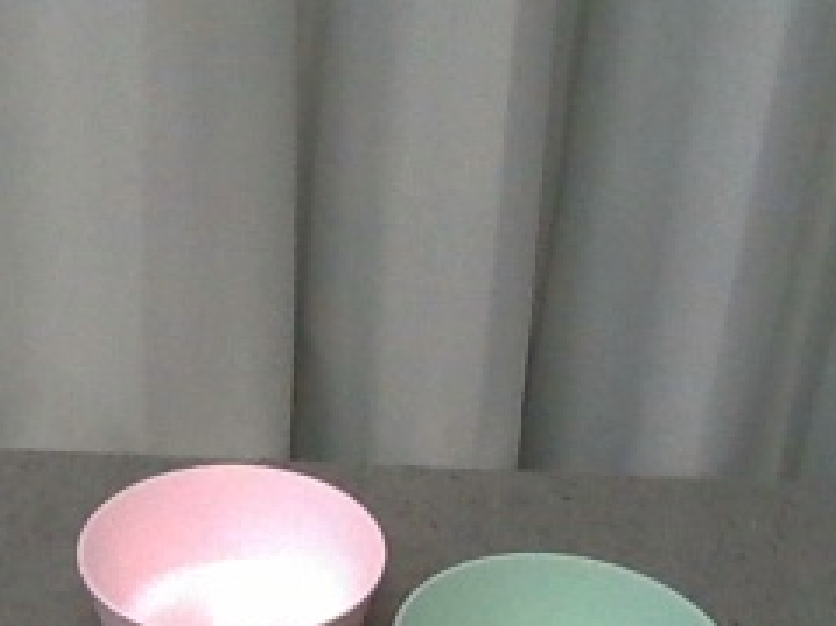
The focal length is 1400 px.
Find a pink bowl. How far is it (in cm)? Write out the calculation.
Position in the image: (225, 571)
Edge pixels: (89, 589), (372, 589)
Apparent size = 372 - 89 = 283 px
Actual size ≈ 11.4 cm
Distance from the camera = focal length × actual size / apparent size = 1400 × 11.4 / 283 = 56.4 cm
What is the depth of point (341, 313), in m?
0.681
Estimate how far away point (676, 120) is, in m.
0.630
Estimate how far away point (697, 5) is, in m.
0.601
